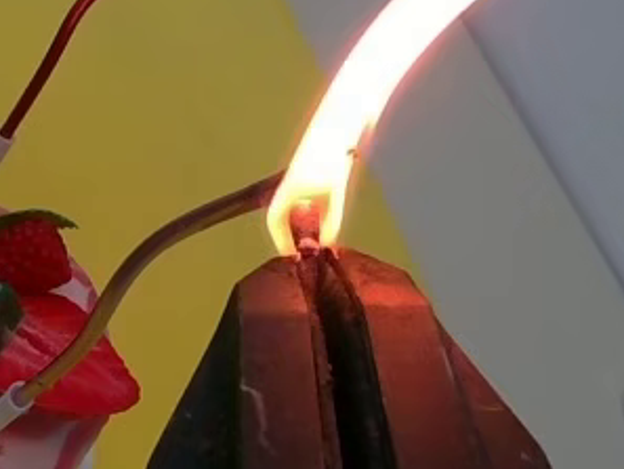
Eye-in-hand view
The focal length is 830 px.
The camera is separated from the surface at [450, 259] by 51.5 cm.
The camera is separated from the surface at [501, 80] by 76.2 cm.
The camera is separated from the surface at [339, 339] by 7.9 cm.
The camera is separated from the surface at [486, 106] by 69.9 cm.
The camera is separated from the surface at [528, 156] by 69.5 cm.
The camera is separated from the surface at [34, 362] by 17.1 cm.
